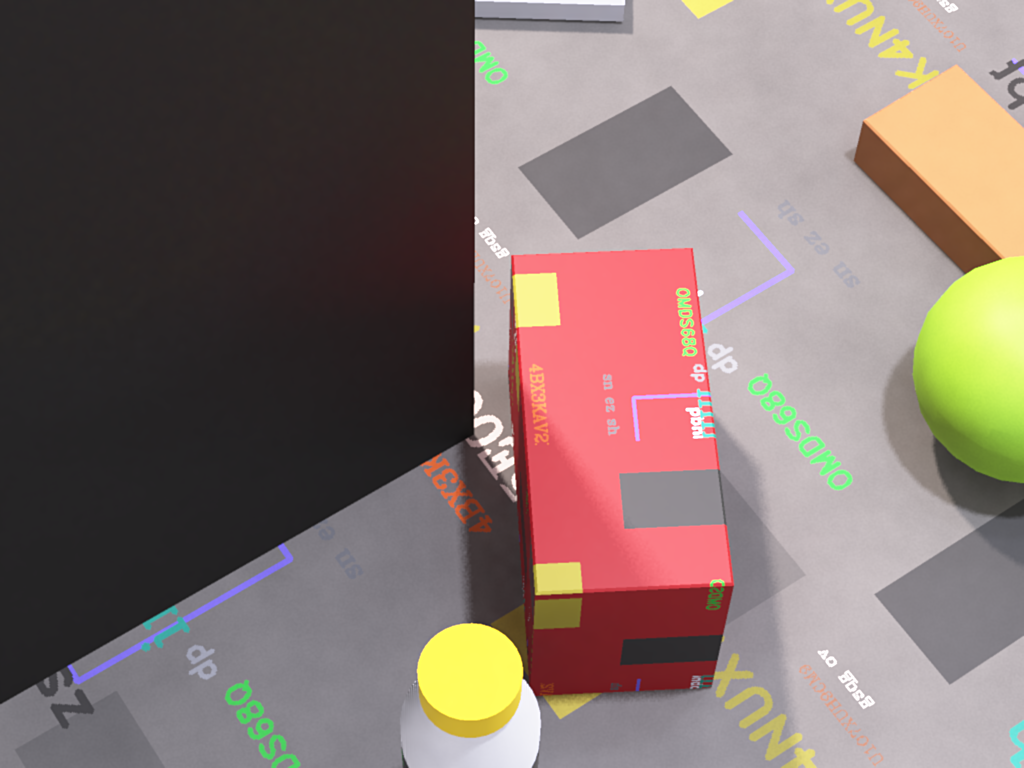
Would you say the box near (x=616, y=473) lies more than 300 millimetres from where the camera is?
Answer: yes
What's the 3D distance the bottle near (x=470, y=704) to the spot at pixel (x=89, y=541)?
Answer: About 150 millimetres apart.
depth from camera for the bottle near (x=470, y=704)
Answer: I'd say 643 millimetres.
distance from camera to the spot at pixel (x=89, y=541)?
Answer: The spot at pixel (x=89, y=541) sits about 721 millimetres away.
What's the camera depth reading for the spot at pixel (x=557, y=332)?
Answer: Roughly 754 millimetres.
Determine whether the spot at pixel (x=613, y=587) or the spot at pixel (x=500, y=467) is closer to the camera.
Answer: The spot at pixel (x=613, y=587), it seems.
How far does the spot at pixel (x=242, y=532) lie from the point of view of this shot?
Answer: Roughly 777 millimetres from the viewpoint.
